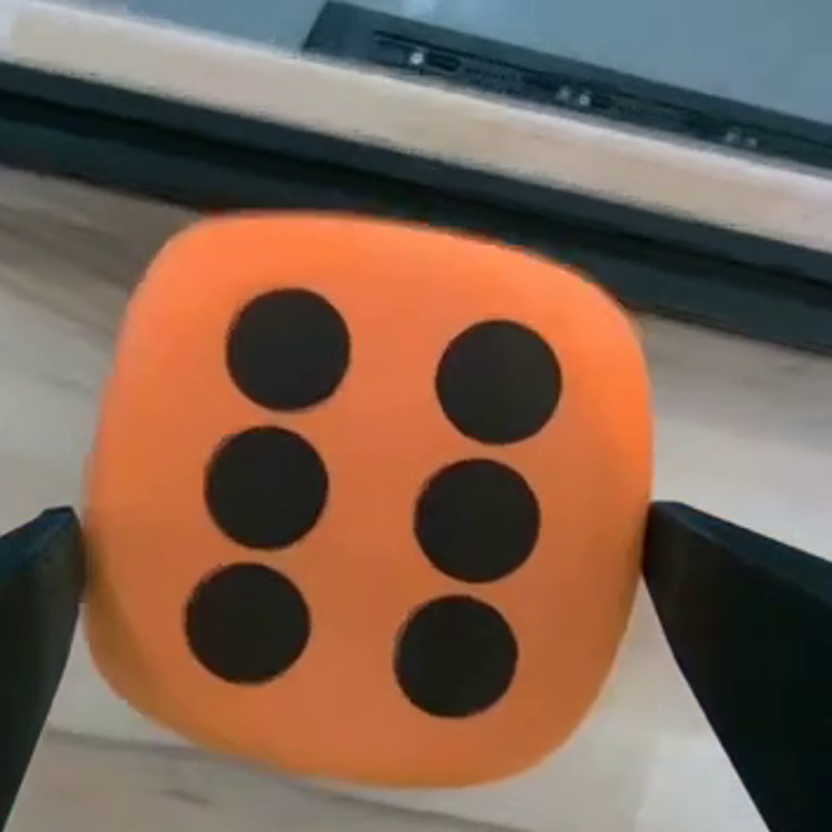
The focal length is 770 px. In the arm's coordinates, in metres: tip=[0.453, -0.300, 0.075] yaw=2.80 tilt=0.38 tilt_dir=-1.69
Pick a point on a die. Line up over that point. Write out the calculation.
Die: pixel (371, 493)
Going straight down, the gripper lands at: (382, 555)
Error right in the picture ~ -0.002 m
Error up in the picture ~ 0.009 m
Picture right, in the arm's axes = (cos(yaw), sin(yaw)) = (cos(2.80), sin(2.80)) = (-0.942, 0.335)
Picture up, in the arm's axes = (-sin(yaw), cos(yaw)) = (-0.335, -0.942)
Move = error right * picture right + error up * picture up = -0.002 * (-0.942, 0.335) + 0.009 * (-0.335, -0.942) = (-0.001, -0.009) m
New position = tip + move = (0.453, -0.300) + (-0.001, -0.009) = (0.452, -0.309) m
Distance to move = sqrt((-0.001)**2 + (-0.009)**2) = 0.009 m
Lined up already (within 0.02 m)? 0.009 < 0.02, so yes
